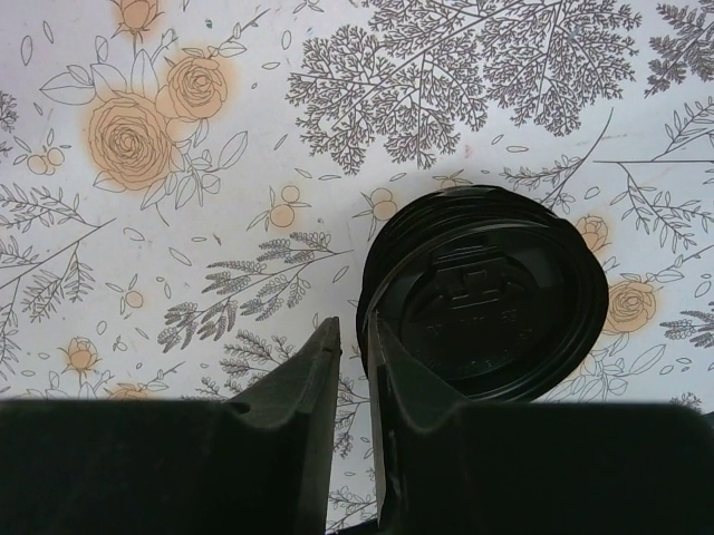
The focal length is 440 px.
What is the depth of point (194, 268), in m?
0.214
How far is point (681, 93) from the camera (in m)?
0.179
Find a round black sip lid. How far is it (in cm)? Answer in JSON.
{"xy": [489, 287], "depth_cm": 16.9}
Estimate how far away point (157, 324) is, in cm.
22.3
